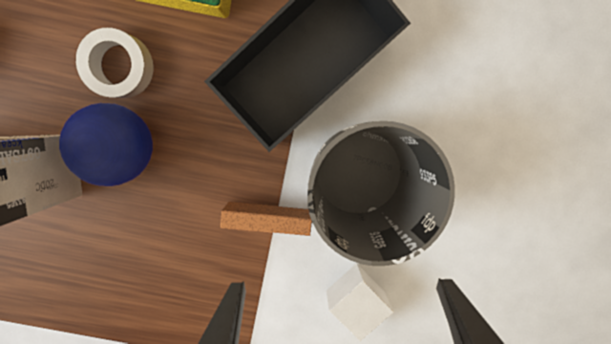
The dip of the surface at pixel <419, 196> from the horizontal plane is 85 deg.
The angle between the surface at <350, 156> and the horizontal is 0 deg.
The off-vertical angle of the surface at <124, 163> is 40 deg.
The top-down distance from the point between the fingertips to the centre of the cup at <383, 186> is 1.4 inches.
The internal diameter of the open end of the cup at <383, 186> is 3.2 inches.
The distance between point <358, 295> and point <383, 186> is 3.5 inches.
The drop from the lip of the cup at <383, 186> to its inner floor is 3.5 inches.
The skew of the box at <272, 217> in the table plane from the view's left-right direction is 6 deg.
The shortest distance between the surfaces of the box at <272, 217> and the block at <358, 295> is 2.1 inches.
